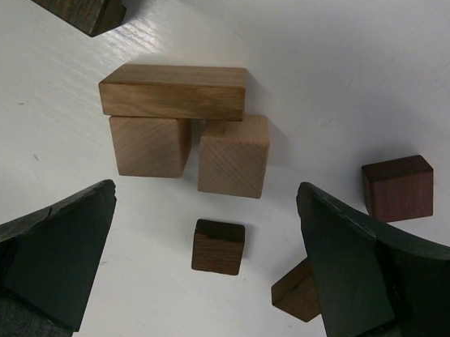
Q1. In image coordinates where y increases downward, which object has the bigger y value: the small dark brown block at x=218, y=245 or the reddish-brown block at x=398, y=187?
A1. the small dark brown block

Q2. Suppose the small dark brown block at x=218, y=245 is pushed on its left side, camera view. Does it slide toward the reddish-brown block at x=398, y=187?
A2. yes

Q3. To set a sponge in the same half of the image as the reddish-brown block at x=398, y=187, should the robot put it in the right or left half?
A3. right

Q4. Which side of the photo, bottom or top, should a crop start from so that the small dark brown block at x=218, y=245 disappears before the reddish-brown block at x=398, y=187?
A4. bottom

